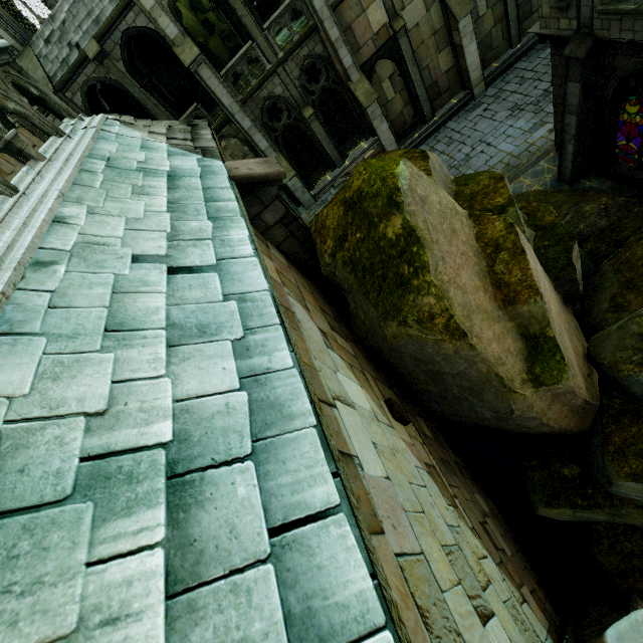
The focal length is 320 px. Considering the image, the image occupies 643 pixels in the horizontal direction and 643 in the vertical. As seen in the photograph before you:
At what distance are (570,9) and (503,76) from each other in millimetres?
11324

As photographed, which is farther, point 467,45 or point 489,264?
point 467,45

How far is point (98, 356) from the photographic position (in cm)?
190

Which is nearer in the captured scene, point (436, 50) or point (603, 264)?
point (603, 264)

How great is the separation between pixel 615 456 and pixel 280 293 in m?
5.62

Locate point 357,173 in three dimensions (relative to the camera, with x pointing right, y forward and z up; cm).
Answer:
(53, 475, 219)

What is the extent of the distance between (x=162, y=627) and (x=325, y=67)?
71.1 ft

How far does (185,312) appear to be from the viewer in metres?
2.35

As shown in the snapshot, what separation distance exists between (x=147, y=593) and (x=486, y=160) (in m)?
20.9

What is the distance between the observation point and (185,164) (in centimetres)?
464

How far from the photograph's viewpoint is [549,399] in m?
4.78

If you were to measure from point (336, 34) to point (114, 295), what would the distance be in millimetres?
19540

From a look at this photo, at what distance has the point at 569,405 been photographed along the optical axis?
5.11m

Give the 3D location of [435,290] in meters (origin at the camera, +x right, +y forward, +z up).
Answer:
(1.52, 4.28, 0.41)

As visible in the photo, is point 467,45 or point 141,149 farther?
point 467,45

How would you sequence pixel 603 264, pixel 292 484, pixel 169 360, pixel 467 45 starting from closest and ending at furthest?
1. pixel 292 484
2. pixel 169 360
3. pixel 603 264
4. pixel 467 45

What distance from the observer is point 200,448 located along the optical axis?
1635 mm

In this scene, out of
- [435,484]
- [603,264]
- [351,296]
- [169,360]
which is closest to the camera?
[169,360]

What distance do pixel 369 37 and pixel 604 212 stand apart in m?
14.2

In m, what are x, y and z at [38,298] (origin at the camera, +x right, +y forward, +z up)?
(-1.83, 2.08, 0.15)

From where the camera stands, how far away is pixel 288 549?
4.54 ft

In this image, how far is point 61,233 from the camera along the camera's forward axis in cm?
265

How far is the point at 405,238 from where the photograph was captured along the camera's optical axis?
14.3 ft
